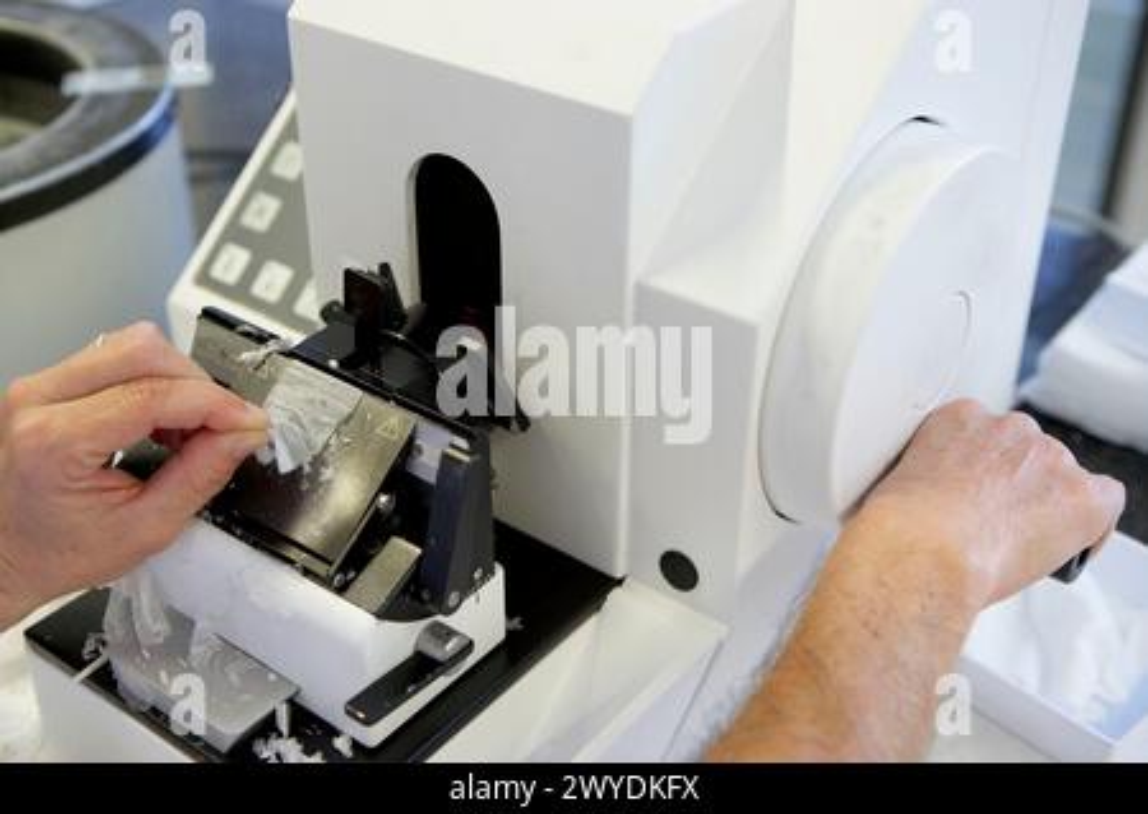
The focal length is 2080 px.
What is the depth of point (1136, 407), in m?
1.22
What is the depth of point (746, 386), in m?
0.89
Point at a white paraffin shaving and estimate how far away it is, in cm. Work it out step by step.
Location: (304, 417)
Edges: (276, 465), (327, 376)
Size in pixels = √((327 − 276)² + (465 − 376)²) = 103 px
Physical size ≈ 4.3 cm
Distance = focal length × physical size ÷ size in pixels = 2080 × 4.3 ÷ 103 = 86.8 cm
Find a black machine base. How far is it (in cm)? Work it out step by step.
Location: (440, 720)
Edges: (42, 654), (618, 583)
Size in pixels = √((618 − 42)² + (654 − 583)²) = 580 px
Physical size ≈ 26.1 cm
Distance = focal length × physical size ÷ size in pixels = 2080 × 26.1 ÷ 580 = 93.6 cm
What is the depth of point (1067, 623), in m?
1.07
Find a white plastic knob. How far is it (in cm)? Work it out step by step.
Location: (883, 317)
Edges: (792, 516), (965, 144)
Size in pixels = √((965 − 792)² + (516 − 144)²) = 410 px
Physical size ≈ 18.1 cm
Distance = focal length × physical size ÷ size in pixels = 2080 × 18.1 ÷ 410 = 91.8 cm
